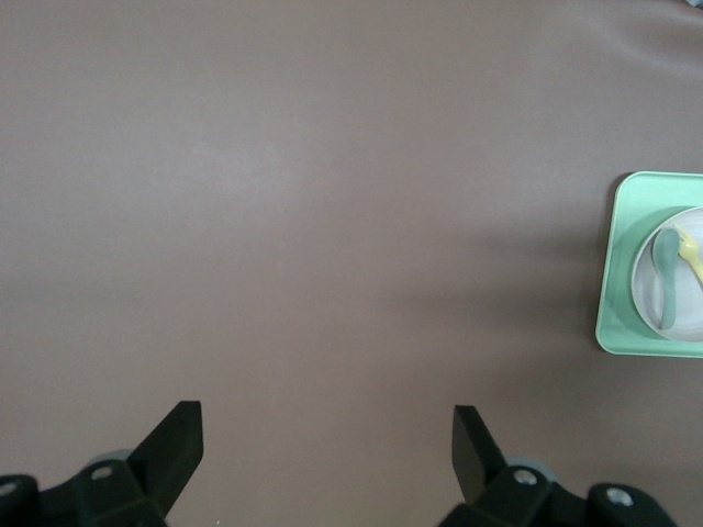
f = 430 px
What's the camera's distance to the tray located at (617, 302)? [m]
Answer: 0.624 meters.
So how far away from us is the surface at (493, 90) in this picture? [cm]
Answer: 58.2 centimeters.
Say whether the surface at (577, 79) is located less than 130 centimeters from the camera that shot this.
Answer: Yes.
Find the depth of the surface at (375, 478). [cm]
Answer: 67.1 centimeters.
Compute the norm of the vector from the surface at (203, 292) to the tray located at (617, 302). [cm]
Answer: 61.1 centimeters.
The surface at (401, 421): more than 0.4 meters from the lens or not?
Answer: Yes.
